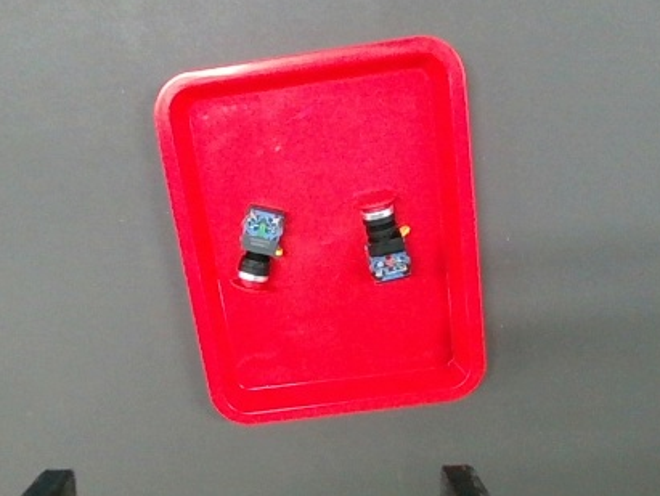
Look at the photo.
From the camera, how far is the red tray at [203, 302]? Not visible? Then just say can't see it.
22.6 in
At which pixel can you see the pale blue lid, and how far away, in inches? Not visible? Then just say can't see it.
can't see it
